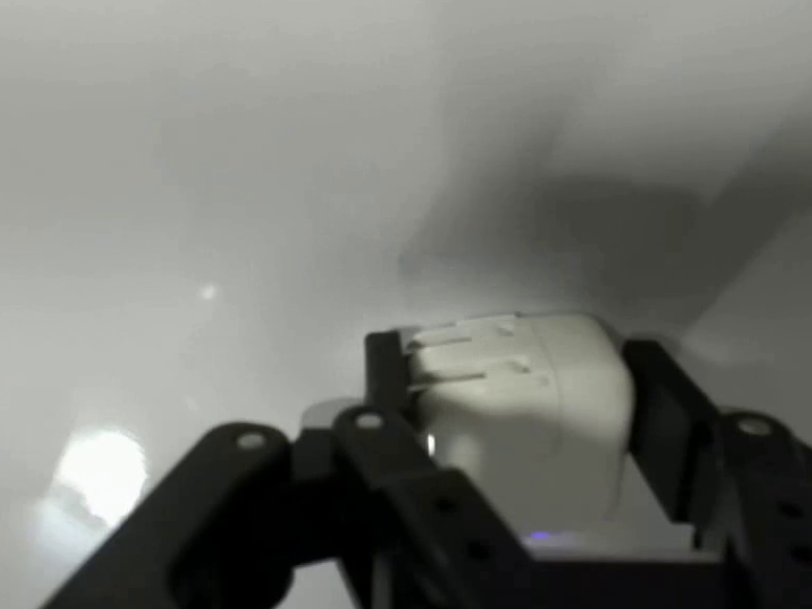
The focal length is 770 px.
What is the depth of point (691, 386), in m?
0.141
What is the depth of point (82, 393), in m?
0.191
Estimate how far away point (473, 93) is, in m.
0.149
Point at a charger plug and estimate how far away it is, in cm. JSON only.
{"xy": [512, 421], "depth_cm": 15.0}
